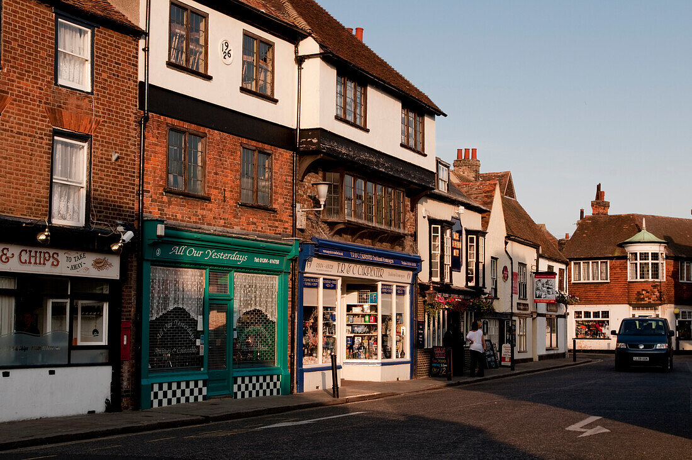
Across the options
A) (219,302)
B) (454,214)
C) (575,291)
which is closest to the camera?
(219,302)

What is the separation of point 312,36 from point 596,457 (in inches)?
577

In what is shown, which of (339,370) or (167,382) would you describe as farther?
(339,370)

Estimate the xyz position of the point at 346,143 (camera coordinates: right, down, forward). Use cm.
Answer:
(1, -251, 2355)

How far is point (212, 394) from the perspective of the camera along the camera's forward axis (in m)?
19.2

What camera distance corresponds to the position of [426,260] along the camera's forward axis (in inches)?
1199

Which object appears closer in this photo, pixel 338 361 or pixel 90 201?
pixel 90 201

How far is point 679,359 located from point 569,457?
43.8m

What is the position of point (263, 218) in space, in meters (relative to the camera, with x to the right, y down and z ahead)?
(-2.14, -0.29, 21.08)

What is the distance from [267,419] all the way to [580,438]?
6248 millimetres

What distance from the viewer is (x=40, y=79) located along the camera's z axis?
1554 centimetres

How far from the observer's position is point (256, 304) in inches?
818

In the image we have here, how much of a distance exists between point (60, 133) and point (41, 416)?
5405 mm

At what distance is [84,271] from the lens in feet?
52.7

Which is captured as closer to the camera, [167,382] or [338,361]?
[167,382]

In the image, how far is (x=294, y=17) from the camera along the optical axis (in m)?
23.2

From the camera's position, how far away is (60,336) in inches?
622

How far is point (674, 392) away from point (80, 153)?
1637 cm

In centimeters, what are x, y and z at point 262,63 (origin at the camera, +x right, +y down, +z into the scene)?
(-220, -435, 2131)

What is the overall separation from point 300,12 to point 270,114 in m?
4.38

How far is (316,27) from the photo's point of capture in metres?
24.2

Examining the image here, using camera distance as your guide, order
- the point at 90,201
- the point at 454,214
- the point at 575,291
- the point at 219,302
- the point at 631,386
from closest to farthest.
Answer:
the point at 90,201
the point at 219,302
the point at 631,386
the point at 454,214
the point at 575,291

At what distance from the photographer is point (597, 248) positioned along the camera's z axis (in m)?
63.9
